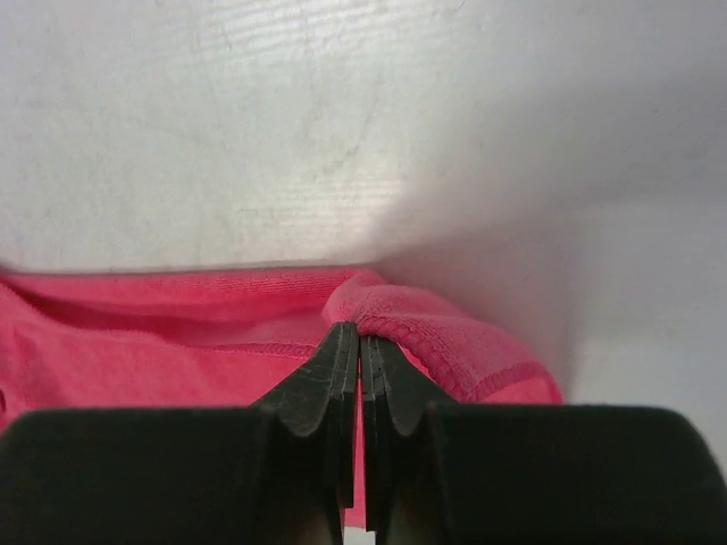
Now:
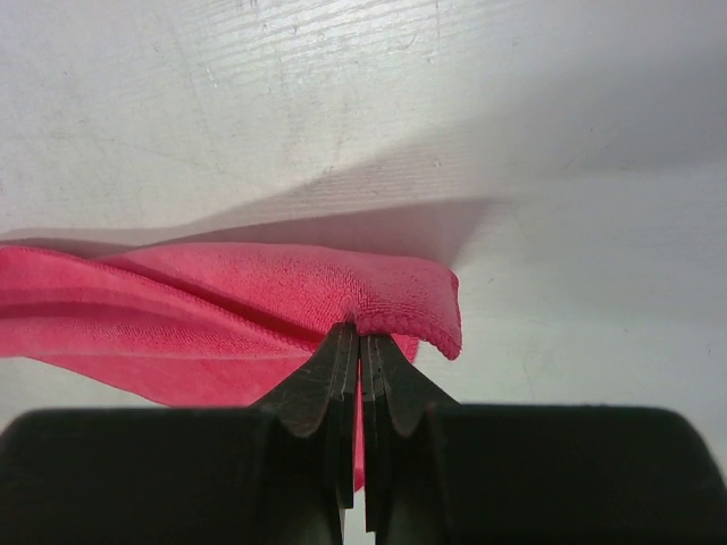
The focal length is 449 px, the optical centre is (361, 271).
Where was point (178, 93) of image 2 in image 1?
[183, 57]
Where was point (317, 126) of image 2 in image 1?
[344, 100]
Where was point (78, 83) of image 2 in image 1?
[63, 42]
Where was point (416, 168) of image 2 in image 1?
[454, 151]
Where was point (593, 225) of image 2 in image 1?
[646, 218]
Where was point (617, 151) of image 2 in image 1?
[683, 136]
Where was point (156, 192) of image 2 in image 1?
[150, 172]
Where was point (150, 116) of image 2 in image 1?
[148, 83]
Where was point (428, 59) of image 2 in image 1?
[479, 25]
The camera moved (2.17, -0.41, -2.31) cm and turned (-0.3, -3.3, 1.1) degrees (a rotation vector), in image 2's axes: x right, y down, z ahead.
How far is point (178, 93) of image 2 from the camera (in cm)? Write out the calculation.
Same point in image 1: (183, 57)
Lens distortion: small
Corrected for the turn = (183, 57) rotated by (0.3, 3.3, -1.1) degrees = (208, 62)
Shift in y = 62 - 93 = -31 px
Pixels from centre = 62 - 271 = -209 px
Depth = (focal length * move down - pixels from centre * move ahead) / shift = (449 * (-0.41) - (-209) * (-2.31)) / (-31) = (-184.09 - 482.79) / (-31) = -666.88 / (-31) = 21.5 cm
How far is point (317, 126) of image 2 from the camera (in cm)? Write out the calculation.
Same point in image 1: (344, 100)
Lens distortion: small
Corrected for the turn = (344, 100) rotated by (0.3, 3.3, -1.1) degrees = (367, 98)
Shift in x = 367 - 317 = 50 px
Pixels from centre = 367 - 361 = 6 px
Depth = (focal length * move right - pixels from centre * move ahead) / shift = (449 * 2.17 - 6 * (-2.31)) / 50 = (974.33 - (-13.86)) / 50 = 988.19 / 50 = 19.8 cm
